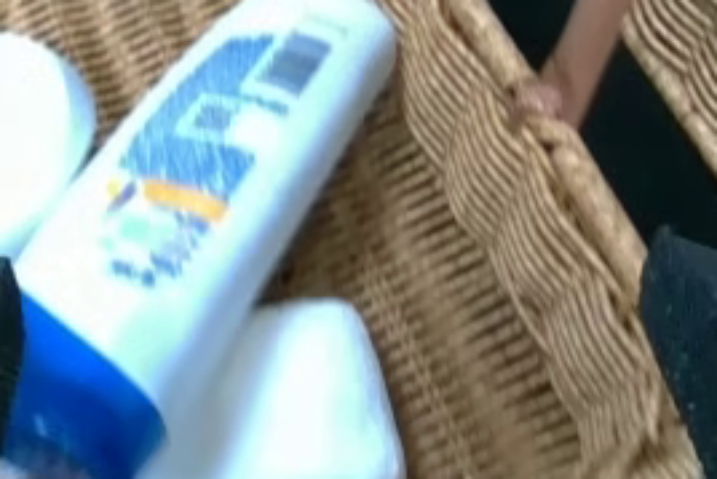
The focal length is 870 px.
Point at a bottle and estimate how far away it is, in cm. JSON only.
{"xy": [156, 250], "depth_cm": 21.3}
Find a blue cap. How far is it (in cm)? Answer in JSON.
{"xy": [84, 432], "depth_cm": 19.4}
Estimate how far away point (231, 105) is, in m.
0.235
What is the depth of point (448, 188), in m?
0.276
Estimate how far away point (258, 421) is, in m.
0.228
